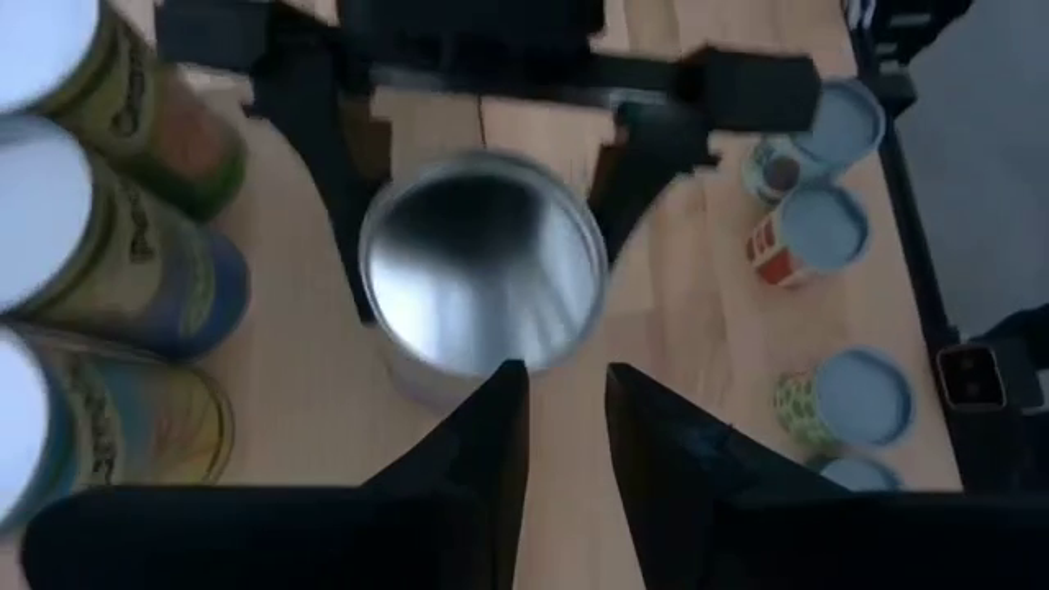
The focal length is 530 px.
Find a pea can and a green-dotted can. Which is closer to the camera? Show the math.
Pea can: pixel (86, 74), depth ≈ 17.8 cm
Green-dotted can: pixel (843, 402), depth ≈ 33.5 cm
Comparison: 17.8 < 33.5
Answer: pea can
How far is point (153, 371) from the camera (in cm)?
20.5
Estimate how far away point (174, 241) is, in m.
0.201
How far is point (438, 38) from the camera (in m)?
0.151
